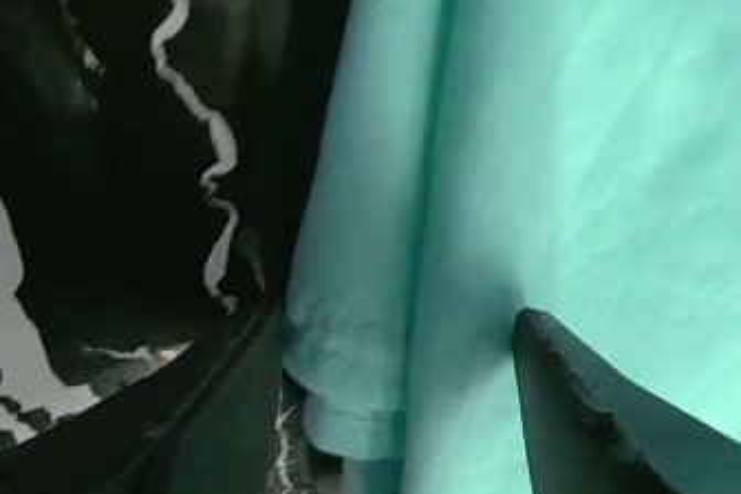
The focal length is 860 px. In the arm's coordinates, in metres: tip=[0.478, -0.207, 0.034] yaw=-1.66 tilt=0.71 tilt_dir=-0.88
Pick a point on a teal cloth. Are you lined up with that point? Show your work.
Teal cloth: at (726, 71)
Where the gripper would land if lowered vertically: (387, 320)
Error right in the image ≈ 0.079 m
Error up in the image ≈ 0.037 m
Image right, in the arm's axes = (cos(yaw), sin(yaw)) = (cos(-1.66), sin(-1.66)) = (-0.089, -0.996)
Image up, in the arm's axes = (-sin(yaw), cos(yaw)) = (0.996, -0.089)
Move = error right × image right + error up × image up = 0.079 × (-0.089, -0.996) + 0.037 × (0.996, -0.089) = (0.030, -0.082) m
Target = tip + move = (0.478, -0.207) + (0.030, -0.082) = (0.508, -0.289) m
Length of the move = √(0.030² + (-0.082)²) = 0.087 m
Lined up (within 0.02 m)? 0.087 ≥ 0.02, so no
